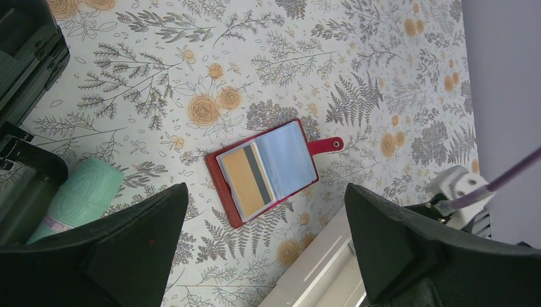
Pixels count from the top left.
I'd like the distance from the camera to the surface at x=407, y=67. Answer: 22.6 in.
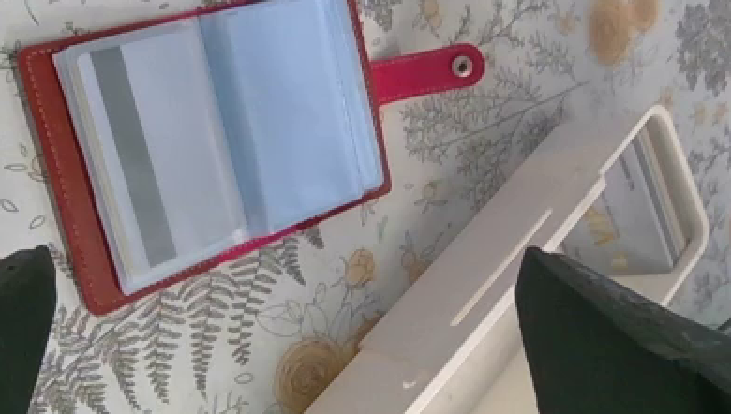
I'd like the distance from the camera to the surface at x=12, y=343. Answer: 4.9 in.
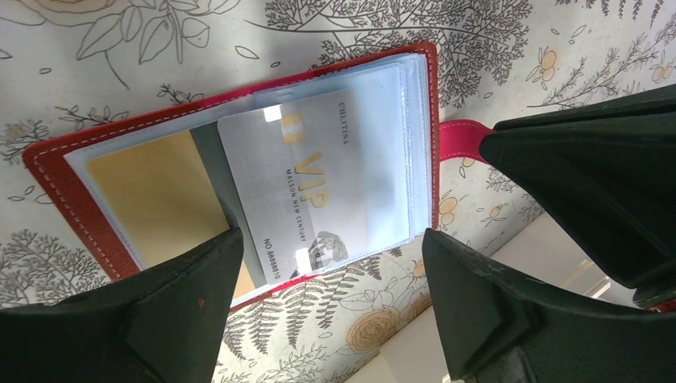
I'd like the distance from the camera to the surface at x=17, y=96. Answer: 4.2 in.
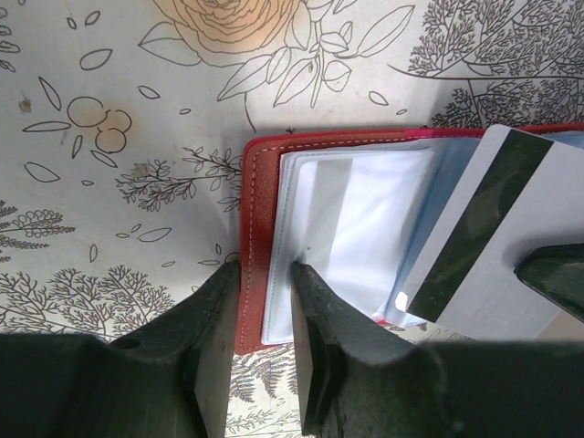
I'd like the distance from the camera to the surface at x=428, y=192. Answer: 6.1 in.
